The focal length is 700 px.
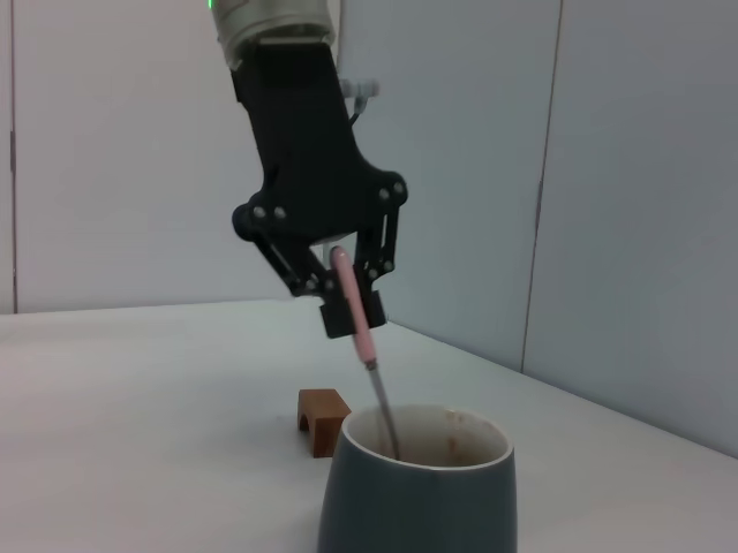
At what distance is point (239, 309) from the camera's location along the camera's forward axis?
91.7cm

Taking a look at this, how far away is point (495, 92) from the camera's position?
2.452 feet

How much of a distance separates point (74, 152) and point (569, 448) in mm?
642

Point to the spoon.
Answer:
(361, 320)

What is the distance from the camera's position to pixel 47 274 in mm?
839

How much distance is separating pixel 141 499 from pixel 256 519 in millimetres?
70

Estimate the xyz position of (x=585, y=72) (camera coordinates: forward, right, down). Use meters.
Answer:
(0.655, 0.194, -0.192)

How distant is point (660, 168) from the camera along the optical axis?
23.56 inches

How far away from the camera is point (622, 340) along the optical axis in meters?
0.636

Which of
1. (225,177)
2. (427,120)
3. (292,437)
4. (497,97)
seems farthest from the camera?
(225,177)

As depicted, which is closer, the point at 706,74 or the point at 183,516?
the point at 183,516

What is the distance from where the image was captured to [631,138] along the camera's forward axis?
2.034ft

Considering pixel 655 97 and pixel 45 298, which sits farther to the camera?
pixel 45 298

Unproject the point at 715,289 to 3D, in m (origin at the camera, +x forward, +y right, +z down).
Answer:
(0.565, 0.271, 0.009)

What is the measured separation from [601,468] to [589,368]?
0.168m

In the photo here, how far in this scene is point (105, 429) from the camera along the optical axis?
50.6 cm

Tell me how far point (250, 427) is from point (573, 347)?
327 mm

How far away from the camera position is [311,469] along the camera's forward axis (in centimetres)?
46.8
